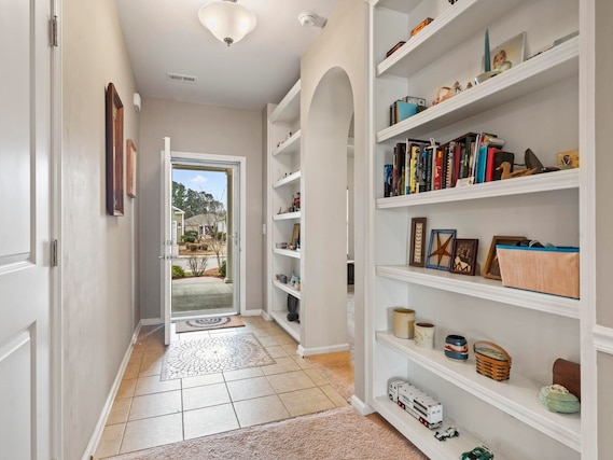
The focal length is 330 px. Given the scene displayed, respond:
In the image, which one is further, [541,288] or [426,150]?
[426,150]

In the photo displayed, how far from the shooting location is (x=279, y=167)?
414 centimetres

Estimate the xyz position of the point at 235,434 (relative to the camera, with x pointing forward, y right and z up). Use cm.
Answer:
(184, -40, -115)

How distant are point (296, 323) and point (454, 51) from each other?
287 cm

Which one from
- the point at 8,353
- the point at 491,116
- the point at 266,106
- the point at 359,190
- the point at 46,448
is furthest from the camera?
the point at 266,106

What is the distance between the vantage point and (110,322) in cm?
225

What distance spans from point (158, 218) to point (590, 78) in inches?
162

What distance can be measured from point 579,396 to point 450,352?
54 centimetres

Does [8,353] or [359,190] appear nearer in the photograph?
[8,353]

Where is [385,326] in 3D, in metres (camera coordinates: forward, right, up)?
(2.06, 0.49, -0.61)

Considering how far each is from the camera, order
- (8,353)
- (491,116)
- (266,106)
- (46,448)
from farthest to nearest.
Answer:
(266,106), (491,116), (46,448), (8,353)

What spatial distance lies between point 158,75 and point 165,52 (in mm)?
521

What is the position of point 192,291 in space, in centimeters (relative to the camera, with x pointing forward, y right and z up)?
(442, -154, -83)

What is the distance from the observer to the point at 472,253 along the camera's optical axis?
5.30 feet

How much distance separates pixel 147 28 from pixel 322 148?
1731mm

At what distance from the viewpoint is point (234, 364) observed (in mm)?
2793

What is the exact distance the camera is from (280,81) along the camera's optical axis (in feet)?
11.8

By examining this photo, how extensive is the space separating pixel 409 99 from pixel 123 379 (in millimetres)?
2856

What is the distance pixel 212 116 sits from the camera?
4267mm

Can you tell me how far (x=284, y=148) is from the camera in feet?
12.3

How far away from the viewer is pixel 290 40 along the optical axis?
2.83 m

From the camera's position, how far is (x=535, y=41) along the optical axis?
136 centimetres

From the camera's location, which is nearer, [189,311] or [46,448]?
[46,448]
